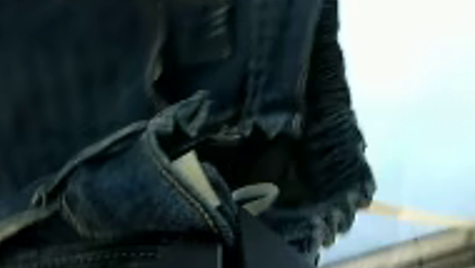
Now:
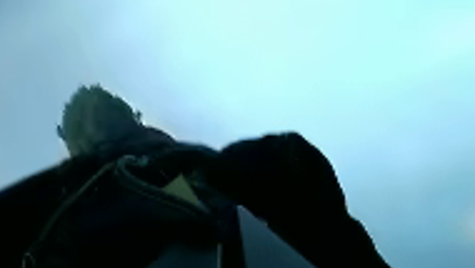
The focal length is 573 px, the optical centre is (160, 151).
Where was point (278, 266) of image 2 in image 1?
on the gripper
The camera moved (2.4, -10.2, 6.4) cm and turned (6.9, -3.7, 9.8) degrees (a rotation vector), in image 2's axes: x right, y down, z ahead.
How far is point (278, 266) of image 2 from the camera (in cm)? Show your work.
In image 1: it moves with the camera, so can't triangulate
Estimated depth ≈ 12.3 cm
